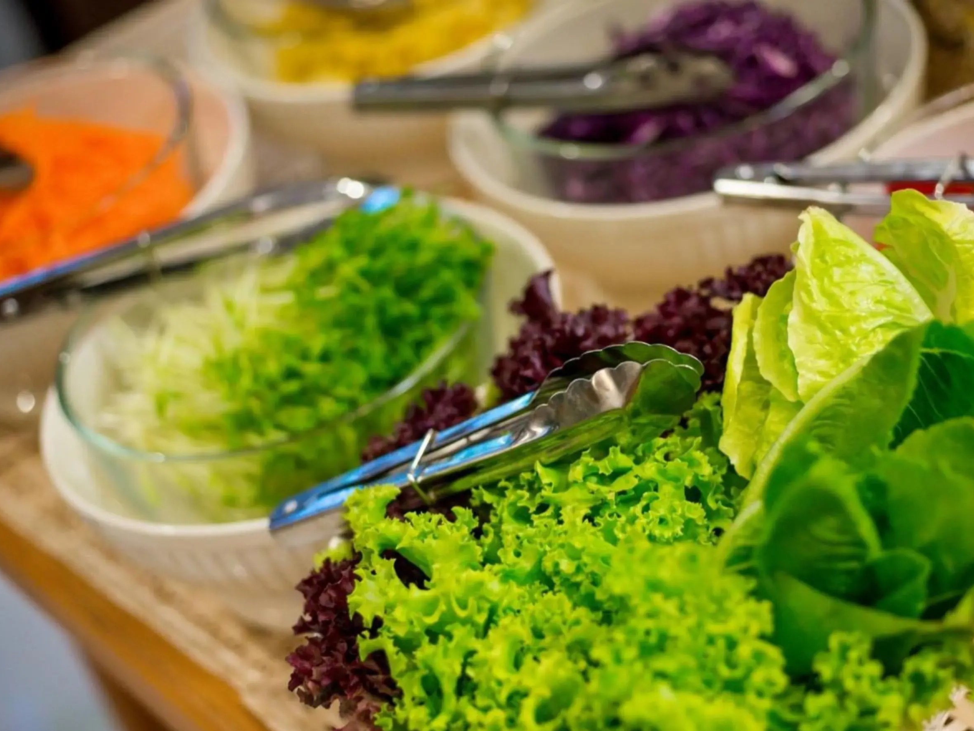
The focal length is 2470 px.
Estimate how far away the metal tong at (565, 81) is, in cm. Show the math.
Opposite edges: (355, 110), (732, 71)
Actual span ≈ 20.2 cm
Apparent span = √((732 - 355)² + (110 - 71)²) = 379 px
Depth = focal length · actual span / apparent span = 2470 · 20.2 / 379 = 131.6 cm
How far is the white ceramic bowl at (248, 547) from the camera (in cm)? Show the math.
Opposite edges: (463, 198), (173, 580)
Actual span ≈ 23.3 cm
Apparent span = √((463 - 173)² + (580 - 198)²) = 480 px
Depth = focal length · actual span / apparent span = 2470 · 23.3 / 480 = 119.9 cm
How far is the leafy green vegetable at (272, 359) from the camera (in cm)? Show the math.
Opposite edges: (110, 437), (489, 241)
Actual span ≈ 21.0 cm
Apparent span = √((489 - 110)² + (437 - 241)²) = 427 px
Depth = focal length · actual span / apparent span = 2470 · 21.0 / 427 = 121.5 cm
